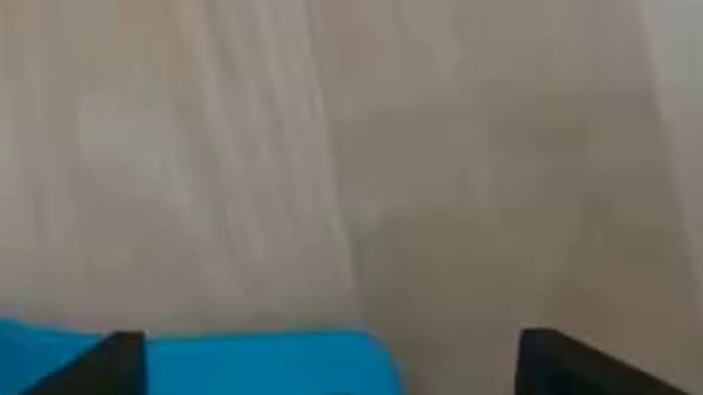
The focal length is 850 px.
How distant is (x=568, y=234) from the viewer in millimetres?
124

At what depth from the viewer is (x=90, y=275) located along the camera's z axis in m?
0.145

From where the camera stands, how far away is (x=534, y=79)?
0.412 feet

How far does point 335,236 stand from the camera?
0.438ft

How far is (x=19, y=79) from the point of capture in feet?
0.488

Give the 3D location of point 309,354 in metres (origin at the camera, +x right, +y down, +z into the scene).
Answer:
(-0.007, 0.024, 0.128)

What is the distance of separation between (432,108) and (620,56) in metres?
0.027

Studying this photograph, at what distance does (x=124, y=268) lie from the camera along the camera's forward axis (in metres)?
0.143

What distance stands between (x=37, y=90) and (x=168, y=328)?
49 mm

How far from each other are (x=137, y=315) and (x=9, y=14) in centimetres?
6.0

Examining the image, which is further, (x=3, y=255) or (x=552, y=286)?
(x=3, y=255)

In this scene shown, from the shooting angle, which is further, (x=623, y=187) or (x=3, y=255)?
(x=3, y=255)

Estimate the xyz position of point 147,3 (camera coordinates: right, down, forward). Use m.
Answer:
(-0.035, -0.033, 0.142)

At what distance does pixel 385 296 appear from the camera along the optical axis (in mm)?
131

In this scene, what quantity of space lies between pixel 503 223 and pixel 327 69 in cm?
3.6

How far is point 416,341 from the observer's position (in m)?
0.130

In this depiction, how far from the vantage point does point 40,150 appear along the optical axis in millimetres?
148

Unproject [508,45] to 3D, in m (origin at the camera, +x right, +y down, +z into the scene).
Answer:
(0.022, -0.022, 0.126)

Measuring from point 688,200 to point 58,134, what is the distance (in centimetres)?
10.2

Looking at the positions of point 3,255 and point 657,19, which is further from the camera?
point 3,255

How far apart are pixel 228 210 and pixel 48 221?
0.118 ft
